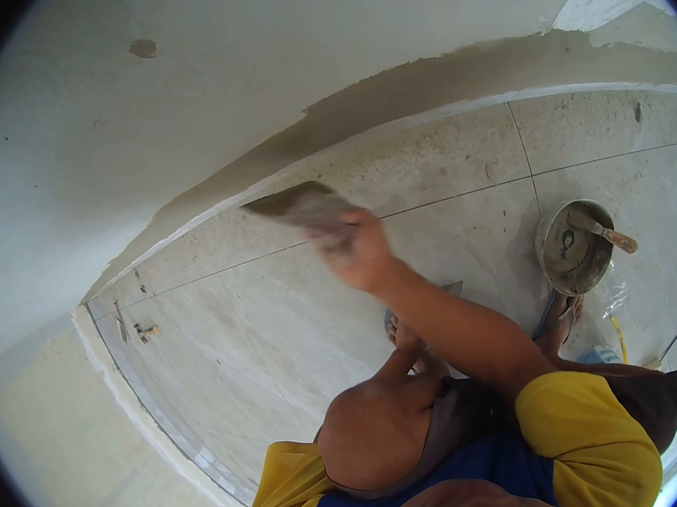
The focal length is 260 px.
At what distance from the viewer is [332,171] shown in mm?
513

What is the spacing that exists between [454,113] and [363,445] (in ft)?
1.69

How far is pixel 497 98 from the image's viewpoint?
329 mm

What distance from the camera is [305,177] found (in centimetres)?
53.5

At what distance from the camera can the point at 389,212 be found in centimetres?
50.2

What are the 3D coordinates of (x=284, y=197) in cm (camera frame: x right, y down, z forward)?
(-7.7, -7.9, 36.0)

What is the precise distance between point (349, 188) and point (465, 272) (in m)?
0.29

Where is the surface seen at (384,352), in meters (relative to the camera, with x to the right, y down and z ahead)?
(0.107, 0.238, 0.592)

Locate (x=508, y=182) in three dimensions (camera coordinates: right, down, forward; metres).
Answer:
(0.316, -0.134, 0.406)

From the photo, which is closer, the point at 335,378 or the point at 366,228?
the point at 366,228

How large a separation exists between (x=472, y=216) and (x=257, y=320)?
60.6 centimetres

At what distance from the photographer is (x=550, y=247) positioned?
1.315ft

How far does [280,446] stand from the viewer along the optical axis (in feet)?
0.96

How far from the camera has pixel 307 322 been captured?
0.64 metres

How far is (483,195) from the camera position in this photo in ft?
1.41

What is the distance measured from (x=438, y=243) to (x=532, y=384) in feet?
1.09

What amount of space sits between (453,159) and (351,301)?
366mm

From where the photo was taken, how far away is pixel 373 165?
0.48 metres

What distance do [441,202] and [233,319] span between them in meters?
0.65
